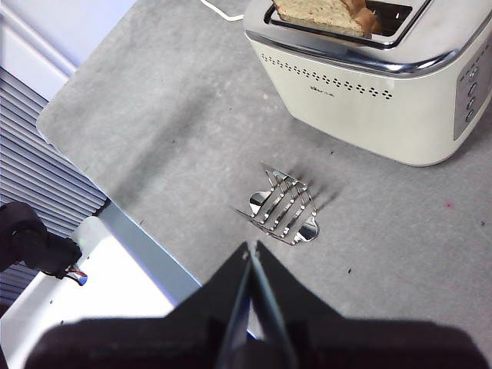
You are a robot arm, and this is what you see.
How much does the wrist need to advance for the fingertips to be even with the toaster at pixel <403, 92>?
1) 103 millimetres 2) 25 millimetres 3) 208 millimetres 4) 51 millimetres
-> 3
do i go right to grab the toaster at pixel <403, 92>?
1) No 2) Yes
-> 2
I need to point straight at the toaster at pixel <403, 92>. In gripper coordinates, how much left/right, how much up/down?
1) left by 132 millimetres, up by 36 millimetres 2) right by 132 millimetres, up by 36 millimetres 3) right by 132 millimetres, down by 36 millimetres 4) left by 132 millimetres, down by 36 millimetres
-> 2
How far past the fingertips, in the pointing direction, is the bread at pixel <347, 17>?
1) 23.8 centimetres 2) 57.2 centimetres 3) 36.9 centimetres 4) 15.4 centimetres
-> 1
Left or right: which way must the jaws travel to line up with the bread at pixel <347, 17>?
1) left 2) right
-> 2
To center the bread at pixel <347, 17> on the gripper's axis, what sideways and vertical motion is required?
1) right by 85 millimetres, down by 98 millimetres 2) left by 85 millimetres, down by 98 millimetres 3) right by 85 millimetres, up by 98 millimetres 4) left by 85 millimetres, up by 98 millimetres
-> 3
